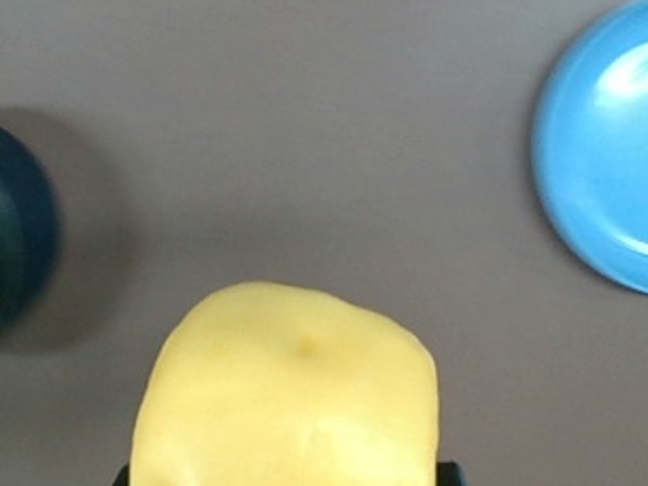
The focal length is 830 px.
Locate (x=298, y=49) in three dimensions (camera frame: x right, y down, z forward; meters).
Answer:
(-0.017, -0.129, 0.543)

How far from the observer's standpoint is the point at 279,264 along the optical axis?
0.567 metres

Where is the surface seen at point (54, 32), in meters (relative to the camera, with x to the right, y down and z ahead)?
(-0.183, -0.144, 0.556)

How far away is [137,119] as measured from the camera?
561 millimetres

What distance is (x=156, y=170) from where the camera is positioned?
1.854ft

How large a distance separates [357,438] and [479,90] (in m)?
0.436

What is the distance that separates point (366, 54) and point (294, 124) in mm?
67

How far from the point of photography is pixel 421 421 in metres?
0.139

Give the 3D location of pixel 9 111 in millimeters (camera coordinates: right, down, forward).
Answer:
(-217, -91, 567)

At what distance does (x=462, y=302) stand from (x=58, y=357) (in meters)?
0.287

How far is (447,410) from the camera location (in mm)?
572

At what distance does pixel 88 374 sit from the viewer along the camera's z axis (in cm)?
59.2

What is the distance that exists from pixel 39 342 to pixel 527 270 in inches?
13.61

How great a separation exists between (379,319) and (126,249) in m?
0.445

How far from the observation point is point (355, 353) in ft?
0.471

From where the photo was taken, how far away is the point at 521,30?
527 millimetres

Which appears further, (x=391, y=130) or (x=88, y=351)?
(x=88, y=351)

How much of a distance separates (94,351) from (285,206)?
6.77 inches

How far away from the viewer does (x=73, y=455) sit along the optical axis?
23.74 inches

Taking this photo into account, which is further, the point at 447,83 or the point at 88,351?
the point at 88,351
